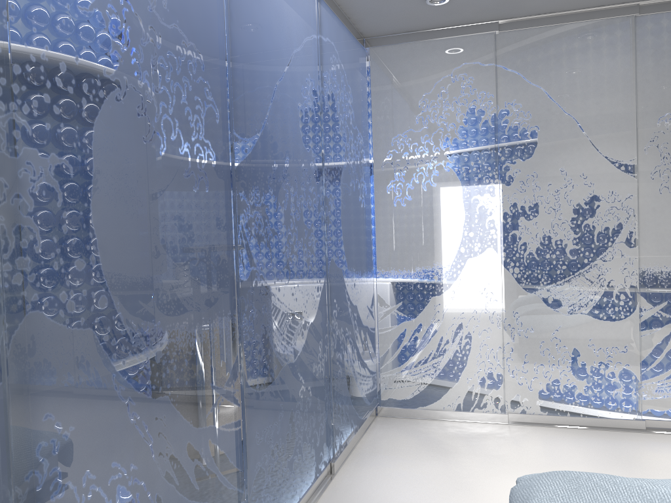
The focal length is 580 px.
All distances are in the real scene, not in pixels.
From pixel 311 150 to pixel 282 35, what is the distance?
0.61 metres

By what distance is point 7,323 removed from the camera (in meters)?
1.25

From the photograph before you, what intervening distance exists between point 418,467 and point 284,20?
252cm

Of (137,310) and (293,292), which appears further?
(293,292)

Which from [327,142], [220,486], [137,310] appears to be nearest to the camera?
[137,310]

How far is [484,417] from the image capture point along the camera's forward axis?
13.3 feet

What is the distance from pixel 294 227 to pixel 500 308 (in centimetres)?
183

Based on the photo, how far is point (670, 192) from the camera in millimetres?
3696

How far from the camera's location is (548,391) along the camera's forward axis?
12.9 ft

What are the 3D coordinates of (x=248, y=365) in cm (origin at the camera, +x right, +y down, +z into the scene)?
(-34, 45, 231)

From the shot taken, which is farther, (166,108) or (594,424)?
(594,424)

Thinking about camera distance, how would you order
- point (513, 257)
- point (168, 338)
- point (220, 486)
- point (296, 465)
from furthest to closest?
point (513, 257)
point (296, 465)
point (220, 486)
point (168, 338)

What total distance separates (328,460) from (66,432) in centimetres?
209

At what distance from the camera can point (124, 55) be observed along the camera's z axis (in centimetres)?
164

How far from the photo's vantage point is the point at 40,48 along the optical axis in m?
1.35

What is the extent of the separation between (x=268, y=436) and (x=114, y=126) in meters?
1.47

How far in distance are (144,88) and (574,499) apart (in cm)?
186

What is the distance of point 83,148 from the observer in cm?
148

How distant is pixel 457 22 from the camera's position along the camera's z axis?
12.9ft

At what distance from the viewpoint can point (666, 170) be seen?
3697mm

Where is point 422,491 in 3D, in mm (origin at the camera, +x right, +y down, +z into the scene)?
(457, 1254, 3035)

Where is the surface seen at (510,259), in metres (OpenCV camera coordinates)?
(1.20, 0.06, 3.97)

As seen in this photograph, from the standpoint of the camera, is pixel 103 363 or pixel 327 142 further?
pixel 327 142
